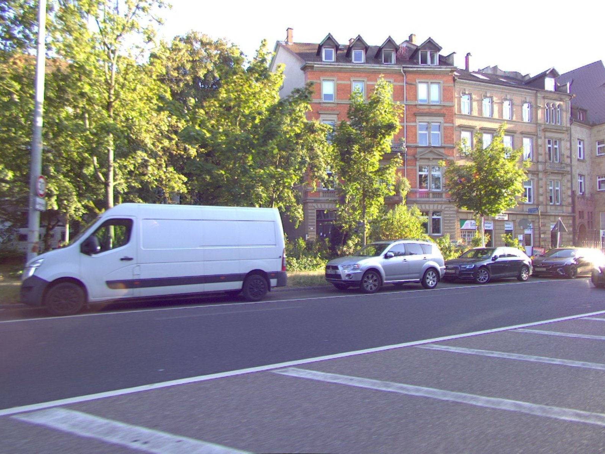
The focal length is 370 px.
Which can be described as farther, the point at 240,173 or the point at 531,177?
the point at 531,177

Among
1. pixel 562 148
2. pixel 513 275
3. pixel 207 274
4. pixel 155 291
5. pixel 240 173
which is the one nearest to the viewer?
pixel 155 291

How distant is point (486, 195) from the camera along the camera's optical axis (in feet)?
62.7

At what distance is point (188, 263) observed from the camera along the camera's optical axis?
8.99 m

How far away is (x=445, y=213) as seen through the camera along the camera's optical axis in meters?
33.0

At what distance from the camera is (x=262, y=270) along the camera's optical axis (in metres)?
10.2

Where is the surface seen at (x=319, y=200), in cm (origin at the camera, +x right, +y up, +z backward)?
(143, 218, -3227)

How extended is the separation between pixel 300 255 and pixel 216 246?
931cm

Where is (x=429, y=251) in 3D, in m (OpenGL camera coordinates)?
(4.50, -0.84, -13.29)

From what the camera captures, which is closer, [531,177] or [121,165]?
[121,165]

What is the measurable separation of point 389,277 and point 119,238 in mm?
8199

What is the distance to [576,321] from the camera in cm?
697

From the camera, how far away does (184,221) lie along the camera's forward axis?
29.8ft

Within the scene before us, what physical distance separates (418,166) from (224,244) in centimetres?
2865

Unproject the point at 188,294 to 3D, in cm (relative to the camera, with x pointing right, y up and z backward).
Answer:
(-324, -183, -1048)

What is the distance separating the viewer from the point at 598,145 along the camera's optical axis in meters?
39.2

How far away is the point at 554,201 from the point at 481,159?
24.7 metres

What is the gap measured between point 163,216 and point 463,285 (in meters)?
10.2

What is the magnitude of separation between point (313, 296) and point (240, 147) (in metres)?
4.95

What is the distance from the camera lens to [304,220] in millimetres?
32385

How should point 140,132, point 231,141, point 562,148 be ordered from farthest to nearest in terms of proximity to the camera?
1. point 562,148
2. point 140,132
3. point 231,141

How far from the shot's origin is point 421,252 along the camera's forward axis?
43.0 feet

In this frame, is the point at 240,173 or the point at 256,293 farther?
the point at 240,173
